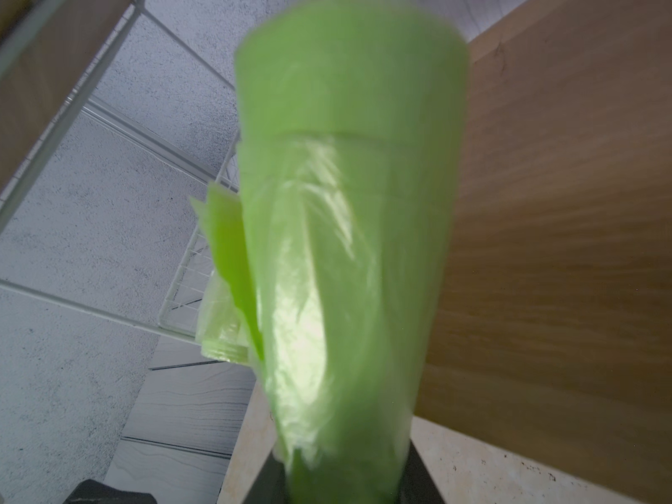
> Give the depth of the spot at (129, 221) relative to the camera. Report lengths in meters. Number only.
0.608
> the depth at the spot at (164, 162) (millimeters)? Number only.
649
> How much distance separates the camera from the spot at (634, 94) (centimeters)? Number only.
9.1
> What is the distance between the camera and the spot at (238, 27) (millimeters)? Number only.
371
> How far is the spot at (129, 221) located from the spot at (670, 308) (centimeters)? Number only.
74.8
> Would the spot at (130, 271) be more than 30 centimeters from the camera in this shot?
yes
